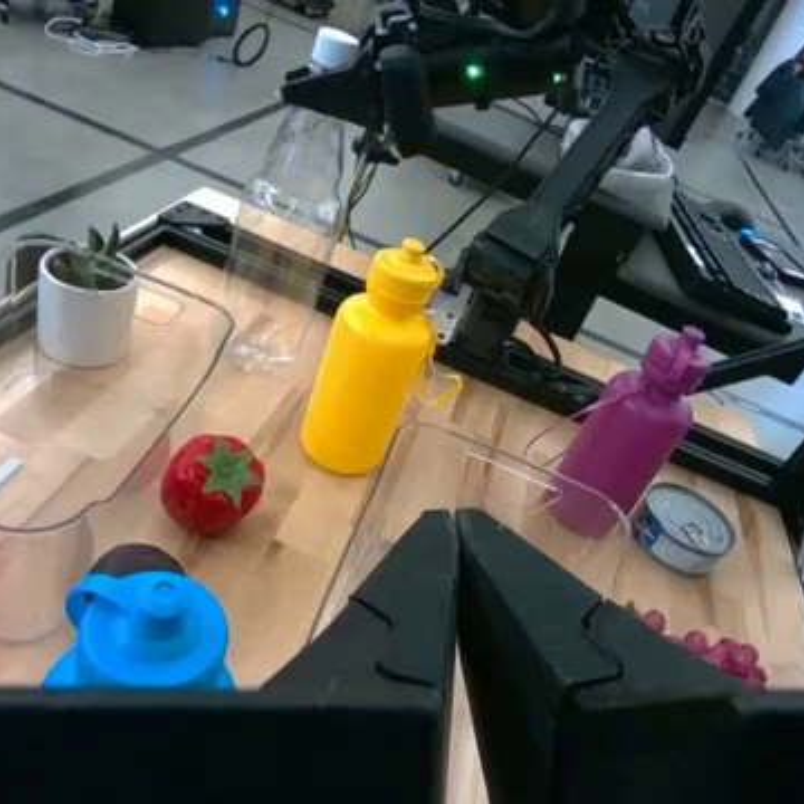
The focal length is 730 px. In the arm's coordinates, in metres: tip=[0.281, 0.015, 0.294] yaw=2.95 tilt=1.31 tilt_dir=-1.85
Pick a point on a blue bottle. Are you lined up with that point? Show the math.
Blue bottle: at (148, 617)
Where the gripper would land if lowered straight down: below the picture
Offset right in the picture ≈ -0.050 m
Offset up in the picture ≈ 0.063 m
Picture right, in the arm's axes = (cos(yaw), sin(yaw)) = (cos(2.95), sin(2.95)) = (-0.982, 0.190)
Picture up, in the arm's axes = (-sin(yaw), cos(yaw)) = (-0.190, -0.982)
Move = offset right × picture right + offset up × picture up = -0.050 × (-0.982, 0.190) + 0.063 × (-0.190, -0.982) = (0.037, -0.071) m
Target = tip + move = (0.281, 0.015) + (0.037, -0.071) = (0.318, -0.056) m
Distance to move = √(0.037² + (-0.071)²) = 0.080 m
Lined up (within 0.02 m)? 0.080 ≥ 0.02, so no
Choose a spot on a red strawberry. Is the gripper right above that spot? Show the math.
Red strawberry: at (213, 483)
Where the gripper would land if lowered straight down: below the picture
Offset right in the picture ≈ -0.049 m
Offset up in the picture ≈ 0.272 m
Picture right, in the arm's axes = (cos(yaw), sin(yaw)) = (cos(2.95), sin(2.95)) = (-0.982, 0.190)
Picture up, in the arm's axes = (-sin(yaw), cos(yaw)) = (-0.190, -0.982)
Move = offset right × picture right + offset up × picture up = -0.049 × (-0.982, 0.190) + 0.272 × (-0.190, -0.982) = (-0.004, -0.276) m
Target = tip + move = (0.281, 0.015) + (-0.004, -0.276) = (0.277, -0.261) m
Distance to move = √((-0.004)² + (-0.276)²) = 0.276 m
Lined up (within 0.02 m)? 0.276 ≥ 0.02, so no
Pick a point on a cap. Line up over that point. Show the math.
Cap: at (407, 275)
Where the gripper would land if lowered straight down: below the picture
Offset right in the picture ≈ 0.044 m
Offset up in the picture ≈ 0.383 m
Picture right, in the arm's axes = (cos(yaw), sin(yaw)) = (cos(2.95), sin(2.95)) = (-0.982, 0.190)
Picture up, in the arm's axes = (-sin(yaw), cos(yaw)) = (-0.190, -0.982)
Move = offset right × picture right + offset up × picture up = 0.044 × (-0.982, 0.190) + 0.383 × (-0.190, -0.982) = (-0.116, -0.368) m
Target = tip + move = (0.281, 0.015) + (-0.116, -0.368) = (0.165, -0.353) m
Distance to move = √((-0.116)² + (-0.368)²) = 0.386 m
Lined up to begin with (within 0.02 m)? 0.386 ≥ 0.02, so no
